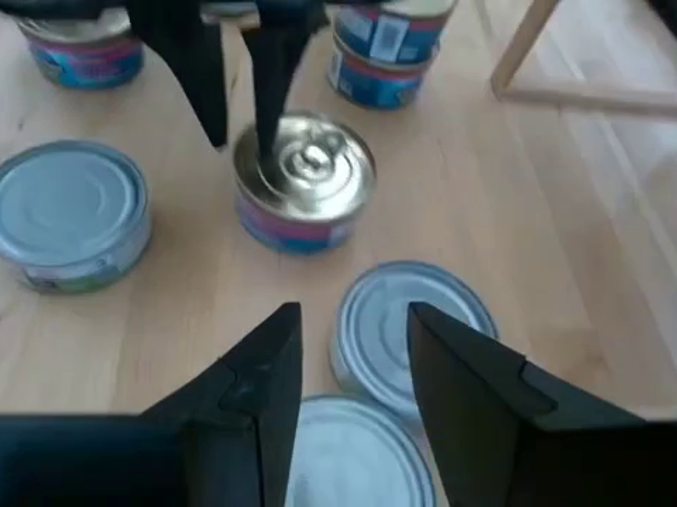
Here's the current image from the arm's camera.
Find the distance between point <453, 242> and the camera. Estimated at 31.3 cm.
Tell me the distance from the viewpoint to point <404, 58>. Approximately 33.2 cm.
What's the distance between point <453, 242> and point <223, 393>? Just about 26.7 cm.
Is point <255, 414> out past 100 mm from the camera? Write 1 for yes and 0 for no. 0
